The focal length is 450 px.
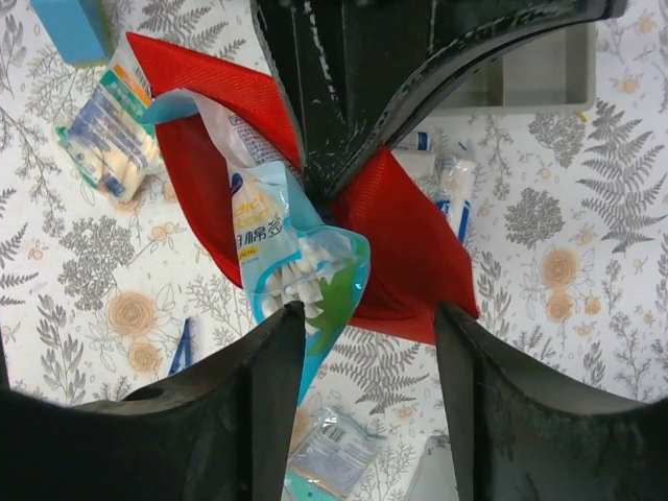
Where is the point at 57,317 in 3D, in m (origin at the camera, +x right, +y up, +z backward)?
(-0.242, -0.059, -0.415)

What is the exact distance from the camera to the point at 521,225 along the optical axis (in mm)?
433

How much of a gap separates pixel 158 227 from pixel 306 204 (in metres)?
0.290

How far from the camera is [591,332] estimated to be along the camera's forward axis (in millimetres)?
454

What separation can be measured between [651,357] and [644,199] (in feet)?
0.570

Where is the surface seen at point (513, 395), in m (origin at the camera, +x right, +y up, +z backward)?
(0.030, -0.024, -0.072)

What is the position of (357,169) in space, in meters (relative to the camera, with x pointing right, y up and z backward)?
(0.009, 0.029, -0.164)

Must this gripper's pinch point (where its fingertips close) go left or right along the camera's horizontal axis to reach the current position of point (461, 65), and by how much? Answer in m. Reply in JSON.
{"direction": "right", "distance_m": 0.024}

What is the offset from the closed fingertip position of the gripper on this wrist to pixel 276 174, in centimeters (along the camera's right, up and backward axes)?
(-3.3, 4.8, -1.8)

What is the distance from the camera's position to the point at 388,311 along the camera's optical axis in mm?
167

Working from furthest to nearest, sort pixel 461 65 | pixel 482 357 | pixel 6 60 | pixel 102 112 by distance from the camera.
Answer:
pixel 6 60 → pixel 102 112 → pixel 461 65 → pixel 482 357

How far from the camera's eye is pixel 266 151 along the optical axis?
180 millimetres

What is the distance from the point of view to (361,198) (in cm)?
16.4

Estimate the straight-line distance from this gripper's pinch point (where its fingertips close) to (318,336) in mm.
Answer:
19

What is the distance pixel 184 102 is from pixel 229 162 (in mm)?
38

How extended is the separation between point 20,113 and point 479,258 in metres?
0.421

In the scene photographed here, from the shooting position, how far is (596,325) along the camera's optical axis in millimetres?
453

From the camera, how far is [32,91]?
391 mm

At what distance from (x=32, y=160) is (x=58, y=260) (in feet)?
0.283

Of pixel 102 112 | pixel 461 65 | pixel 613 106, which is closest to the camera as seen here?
pixel 461 65

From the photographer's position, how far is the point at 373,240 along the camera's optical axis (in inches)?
6.19

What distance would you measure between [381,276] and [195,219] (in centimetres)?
9.4

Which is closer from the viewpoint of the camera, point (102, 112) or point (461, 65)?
point (461, 65)

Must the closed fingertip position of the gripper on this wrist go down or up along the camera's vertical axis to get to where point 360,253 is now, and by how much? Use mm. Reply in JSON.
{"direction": "up", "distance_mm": 19}

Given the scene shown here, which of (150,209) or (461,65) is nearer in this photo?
(461,65)

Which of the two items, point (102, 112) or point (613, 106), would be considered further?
point (613, 106)

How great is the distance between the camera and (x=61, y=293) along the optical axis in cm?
41.3
